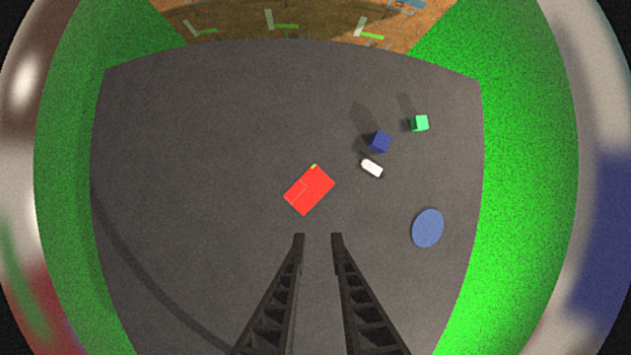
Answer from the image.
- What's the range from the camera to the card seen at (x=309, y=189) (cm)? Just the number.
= 38.4
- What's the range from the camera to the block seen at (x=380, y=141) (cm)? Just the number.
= 35.8
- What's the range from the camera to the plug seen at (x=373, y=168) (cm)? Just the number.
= 38.1
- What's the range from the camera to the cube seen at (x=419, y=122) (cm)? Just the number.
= 36.5
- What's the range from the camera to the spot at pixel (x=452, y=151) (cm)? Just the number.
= 40.1
